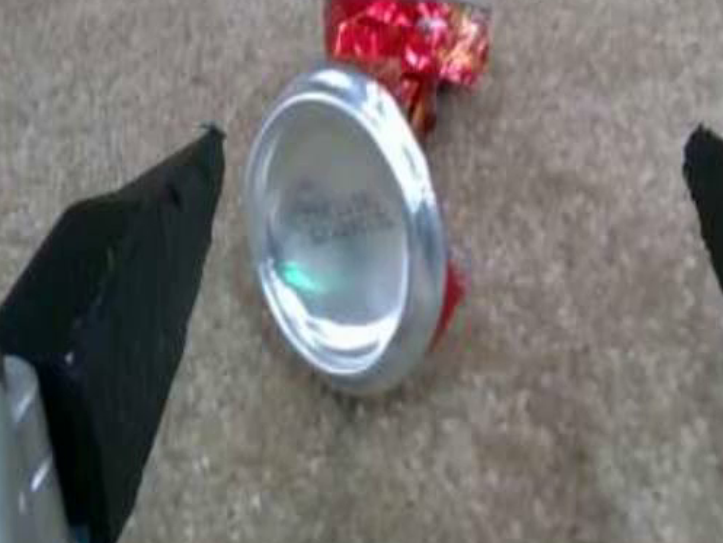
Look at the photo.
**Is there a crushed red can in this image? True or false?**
True.

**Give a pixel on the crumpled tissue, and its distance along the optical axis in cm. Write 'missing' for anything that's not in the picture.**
missing

